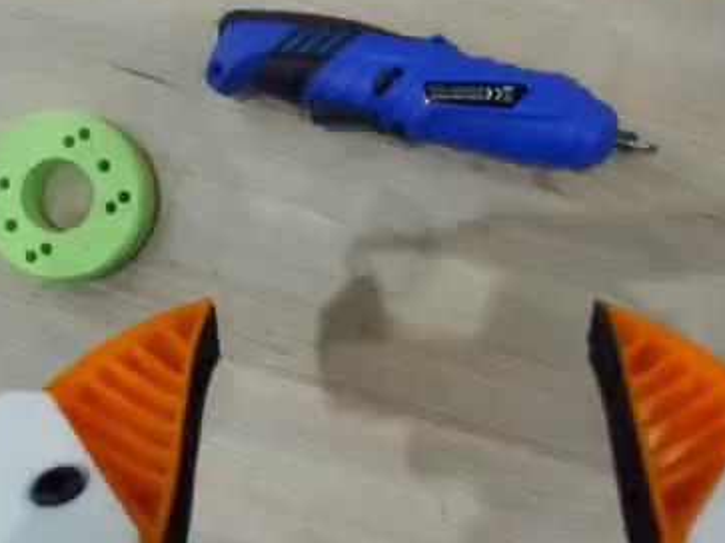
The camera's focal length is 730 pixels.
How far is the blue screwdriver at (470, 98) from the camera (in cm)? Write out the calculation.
True size ≈ 20.2 cm
Edge pixels: (215, 47), (620, 128)
Size in pixels = √((620 − 215)² + (128 − 47)²) = 413 px
Distance = focal length × true size ÷ size in pixels = 730 × 20.2 ÷ 413 = 35.7 cm
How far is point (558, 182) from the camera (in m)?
0.392
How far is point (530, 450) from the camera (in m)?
0.398
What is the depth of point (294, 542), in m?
0.402
